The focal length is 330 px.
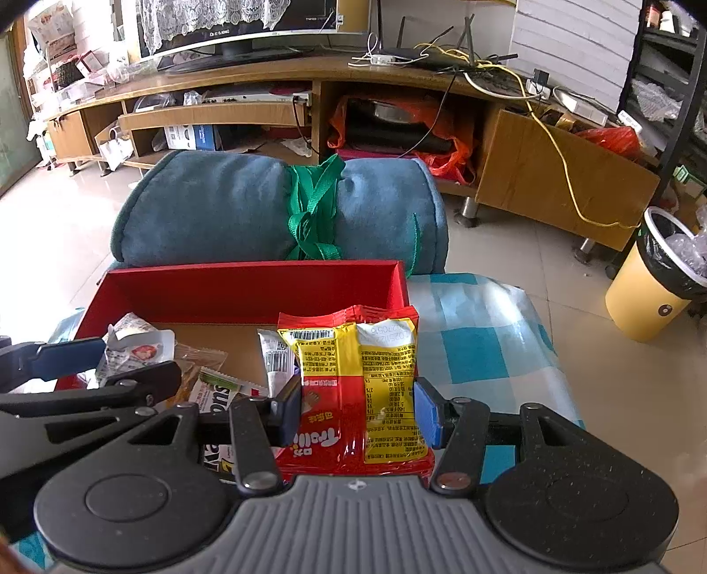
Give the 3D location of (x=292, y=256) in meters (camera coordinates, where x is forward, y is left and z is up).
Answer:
(0.312, 0.061, 0.049)

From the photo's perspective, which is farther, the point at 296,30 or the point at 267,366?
the point at 296,30

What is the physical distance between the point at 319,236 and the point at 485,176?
511 mm

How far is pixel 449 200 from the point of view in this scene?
2.885 feet

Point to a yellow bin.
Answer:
(657,283)

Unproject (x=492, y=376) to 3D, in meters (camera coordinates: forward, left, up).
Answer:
(0.263, -0.118, -0.059)

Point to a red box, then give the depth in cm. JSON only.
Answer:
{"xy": [248, 286], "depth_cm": 26.4}

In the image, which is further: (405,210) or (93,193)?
(93,193)

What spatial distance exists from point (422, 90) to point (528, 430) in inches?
30.98

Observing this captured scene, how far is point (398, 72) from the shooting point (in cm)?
56.2

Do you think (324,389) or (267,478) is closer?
(267,478)

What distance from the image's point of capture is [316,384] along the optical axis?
130 millimetres

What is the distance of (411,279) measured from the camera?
12.64 inches

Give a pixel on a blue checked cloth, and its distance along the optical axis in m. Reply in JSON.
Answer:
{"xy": [482, 334], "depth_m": 0.288}

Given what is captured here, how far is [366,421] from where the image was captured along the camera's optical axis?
127mm

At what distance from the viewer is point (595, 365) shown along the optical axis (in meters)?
0.584

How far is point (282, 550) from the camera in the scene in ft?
0.125

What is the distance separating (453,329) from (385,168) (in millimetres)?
204

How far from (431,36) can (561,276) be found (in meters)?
0.770

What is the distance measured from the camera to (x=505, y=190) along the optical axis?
0.643 m
